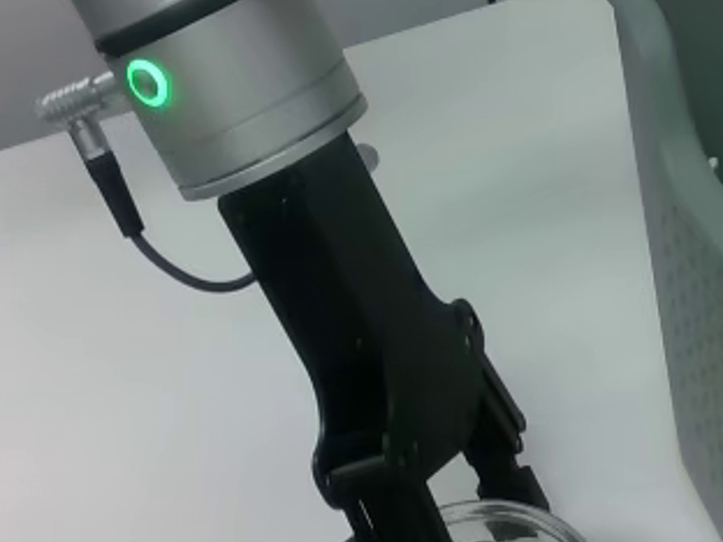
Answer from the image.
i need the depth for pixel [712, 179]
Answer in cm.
32.8 centimeters
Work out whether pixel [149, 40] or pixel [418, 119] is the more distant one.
Pixel [418, 119]
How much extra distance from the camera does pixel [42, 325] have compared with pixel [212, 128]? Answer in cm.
28.0 centimeters
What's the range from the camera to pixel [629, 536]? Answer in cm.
44.9 centimeters
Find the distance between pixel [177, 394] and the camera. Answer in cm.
55.8 centimeters
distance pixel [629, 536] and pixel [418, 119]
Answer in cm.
29.0 centimeters
